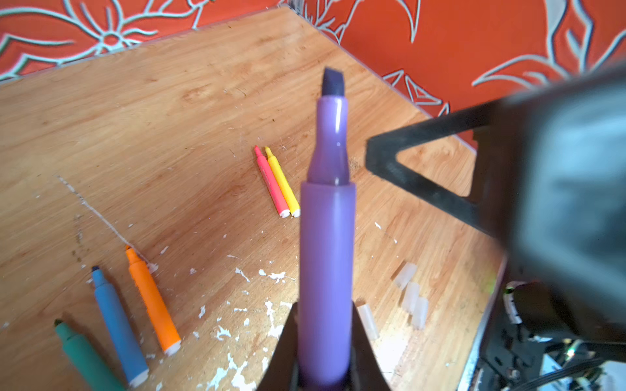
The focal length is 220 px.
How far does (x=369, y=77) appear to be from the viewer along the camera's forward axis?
51.6cm

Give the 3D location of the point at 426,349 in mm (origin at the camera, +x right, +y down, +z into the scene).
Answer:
(134, 187, 273)

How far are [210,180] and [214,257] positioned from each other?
0.345ft

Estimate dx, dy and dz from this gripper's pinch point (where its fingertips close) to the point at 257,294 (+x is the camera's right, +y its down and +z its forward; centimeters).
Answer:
(-7.3, 6.9, 16.9)

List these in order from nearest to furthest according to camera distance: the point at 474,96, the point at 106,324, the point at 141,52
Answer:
the point at 106,324
the point at 141,52
the point at 474,96

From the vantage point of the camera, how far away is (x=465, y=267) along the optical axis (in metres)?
0.336

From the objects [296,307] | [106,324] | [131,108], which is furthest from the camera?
[131,108]

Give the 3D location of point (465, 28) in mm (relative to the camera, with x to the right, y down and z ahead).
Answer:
(291, -297, 436)

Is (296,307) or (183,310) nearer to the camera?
(296,307)

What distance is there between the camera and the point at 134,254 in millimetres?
250

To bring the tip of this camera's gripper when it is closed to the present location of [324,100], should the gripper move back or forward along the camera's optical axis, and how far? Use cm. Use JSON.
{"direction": "back", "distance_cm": 4.1}

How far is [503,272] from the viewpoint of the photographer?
1.131 ft

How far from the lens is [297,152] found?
37.4cm

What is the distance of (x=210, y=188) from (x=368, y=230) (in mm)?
237

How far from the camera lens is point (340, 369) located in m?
0.059

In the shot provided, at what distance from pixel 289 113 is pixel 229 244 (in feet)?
0.801

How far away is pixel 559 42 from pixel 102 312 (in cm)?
72.3

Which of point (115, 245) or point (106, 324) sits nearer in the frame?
point (106, 324)

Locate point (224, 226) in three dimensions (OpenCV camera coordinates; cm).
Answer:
(-12.5, 4.8, 29.3)

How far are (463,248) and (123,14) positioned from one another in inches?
27.67

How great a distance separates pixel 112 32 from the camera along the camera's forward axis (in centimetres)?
40.3

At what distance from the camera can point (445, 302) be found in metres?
0.305

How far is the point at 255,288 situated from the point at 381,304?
6.39 inches

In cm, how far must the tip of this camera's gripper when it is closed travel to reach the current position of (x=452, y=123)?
10.2

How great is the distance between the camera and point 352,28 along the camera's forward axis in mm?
585

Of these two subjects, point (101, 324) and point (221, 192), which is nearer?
point (101, 324)

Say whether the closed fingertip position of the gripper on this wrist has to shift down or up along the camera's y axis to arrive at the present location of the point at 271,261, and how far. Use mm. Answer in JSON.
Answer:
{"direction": "down", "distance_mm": 38}
